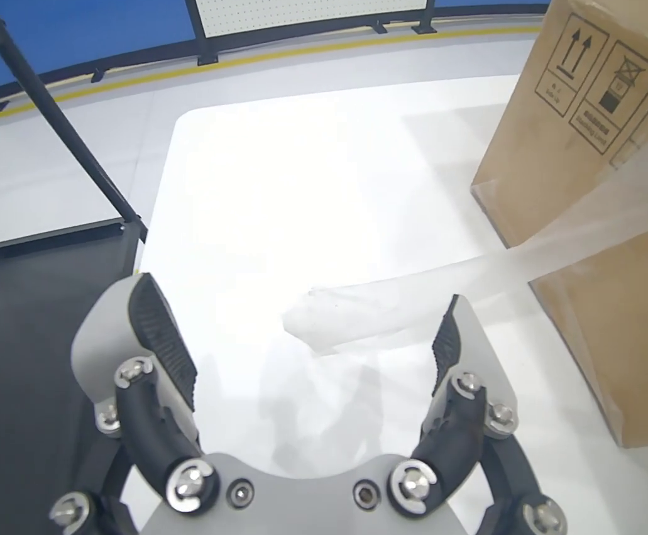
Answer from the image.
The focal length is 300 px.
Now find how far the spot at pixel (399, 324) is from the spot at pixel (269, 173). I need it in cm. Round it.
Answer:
21
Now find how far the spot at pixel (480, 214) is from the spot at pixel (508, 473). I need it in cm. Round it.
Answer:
26
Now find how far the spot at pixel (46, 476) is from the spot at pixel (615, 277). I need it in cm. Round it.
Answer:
60
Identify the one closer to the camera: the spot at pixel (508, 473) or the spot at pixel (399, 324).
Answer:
spot at pixel (508, 473)
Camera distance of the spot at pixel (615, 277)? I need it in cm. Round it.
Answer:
18
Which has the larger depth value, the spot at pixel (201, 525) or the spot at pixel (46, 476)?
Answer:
spot at pixel (46, 476)
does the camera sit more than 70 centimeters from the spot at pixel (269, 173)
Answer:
no
